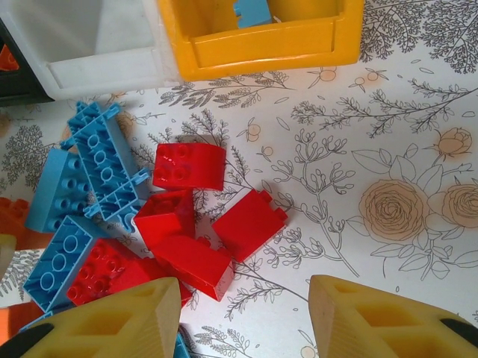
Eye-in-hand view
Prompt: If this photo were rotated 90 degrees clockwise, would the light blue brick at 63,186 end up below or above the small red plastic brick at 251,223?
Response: above

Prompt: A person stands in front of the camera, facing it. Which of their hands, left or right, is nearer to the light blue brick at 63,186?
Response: right

